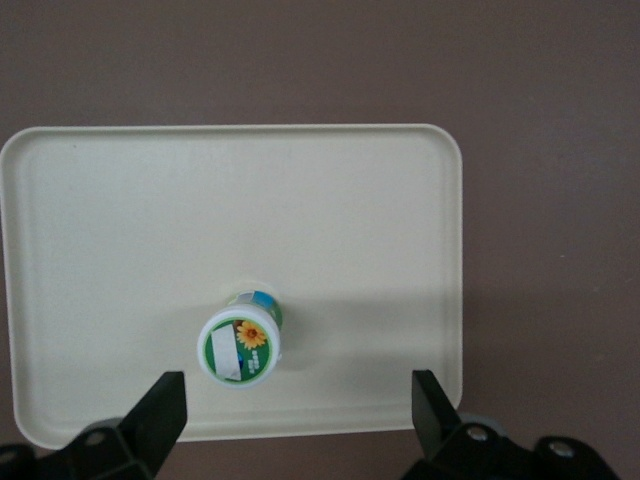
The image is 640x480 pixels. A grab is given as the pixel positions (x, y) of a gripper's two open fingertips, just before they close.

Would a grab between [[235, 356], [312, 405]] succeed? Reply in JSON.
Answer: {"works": false, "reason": "finger_hits_object"}

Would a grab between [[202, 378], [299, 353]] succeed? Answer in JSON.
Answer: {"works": true}

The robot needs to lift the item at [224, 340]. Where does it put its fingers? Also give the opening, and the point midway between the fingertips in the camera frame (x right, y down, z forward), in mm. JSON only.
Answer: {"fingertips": [[196, 314], [291, 355]], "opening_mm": 77, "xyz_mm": [-60, 70, 286]}

